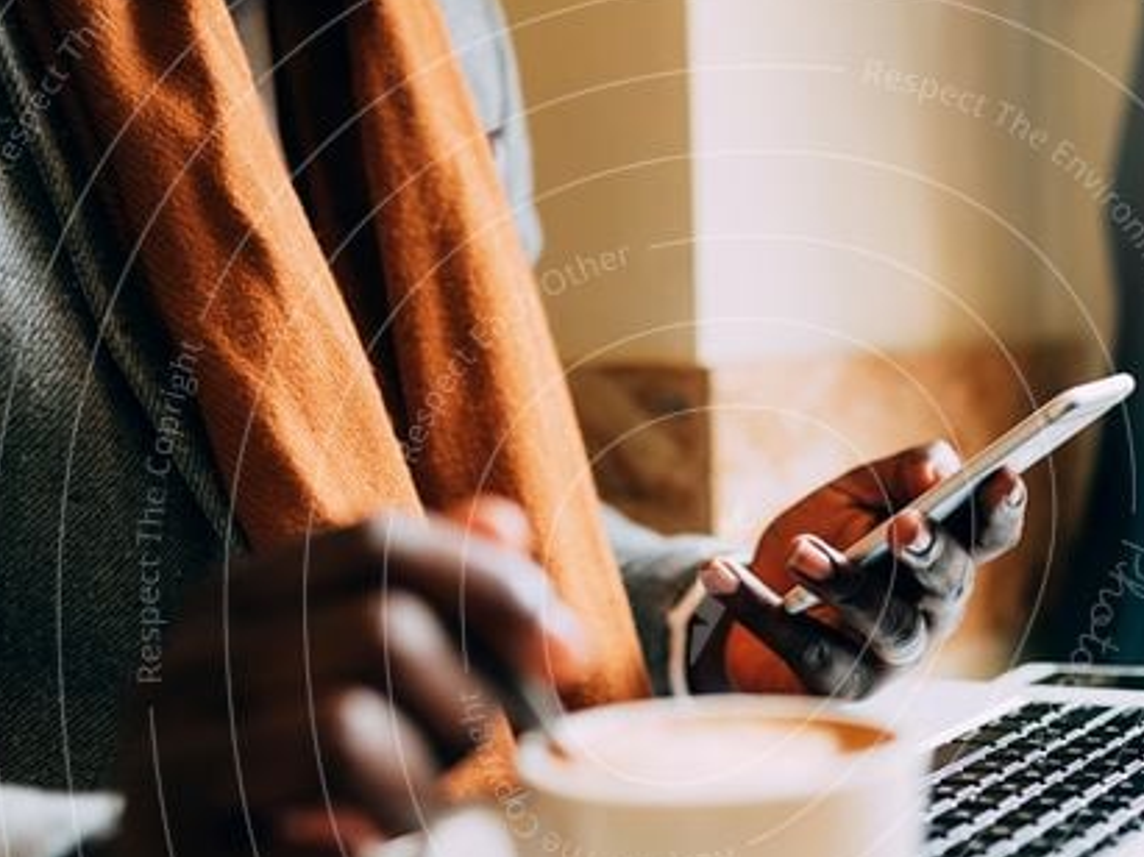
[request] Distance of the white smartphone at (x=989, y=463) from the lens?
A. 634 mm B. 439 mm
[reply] A
